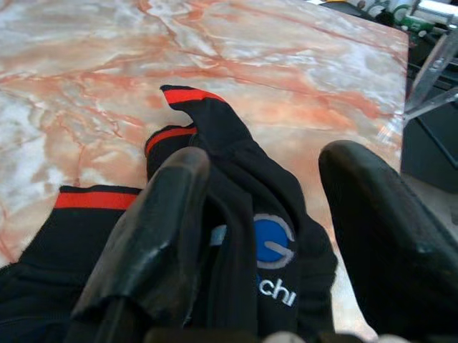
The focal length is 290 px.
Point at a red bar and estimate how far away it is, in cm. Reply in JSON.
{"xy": [174, 96], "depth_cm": 23.8}
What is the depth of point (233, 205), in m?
0.149
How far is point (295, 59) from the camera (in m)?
0.426
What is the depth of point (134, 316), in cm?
6.0
